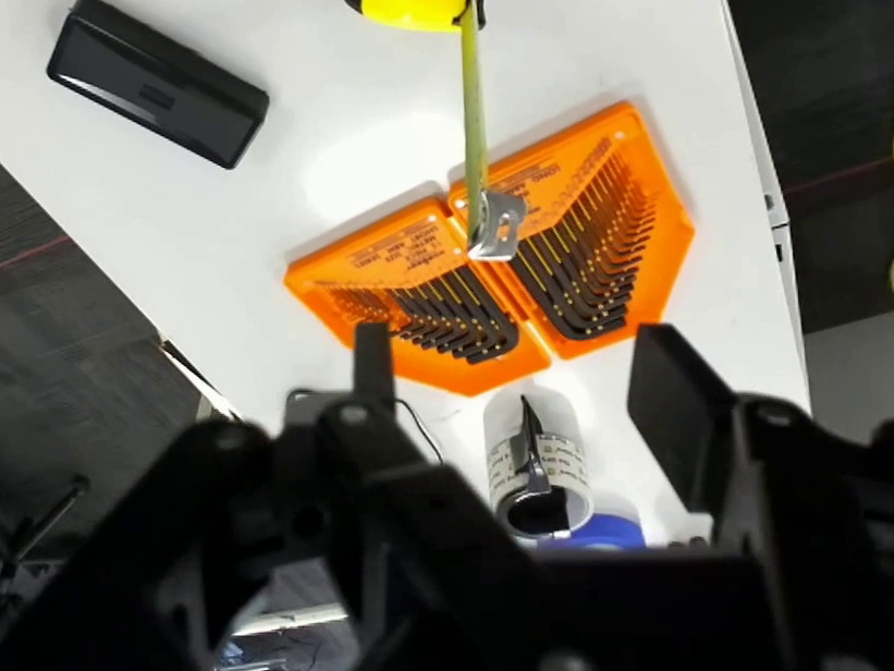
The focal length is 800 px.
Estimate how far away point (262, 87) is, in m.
0.49
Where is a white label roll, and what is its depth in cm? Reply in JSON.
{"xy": [538, 463], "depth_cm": 61.9}
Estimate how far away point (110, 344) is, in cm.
218.6
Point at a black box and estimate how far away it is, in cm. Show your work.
Pixel: (156, 82)
Opposite edges: (61, 31), (255, 136)
Apparent size = √((255 − 61)² + (136 − 31)²) = 221 px
Real size ≈ 12.1 cm
Depth = focal length × real size ÷ apparent size = 800 × 12.1 ÷ 221 = 43.8 cm
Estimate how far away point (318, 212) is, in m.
0.56
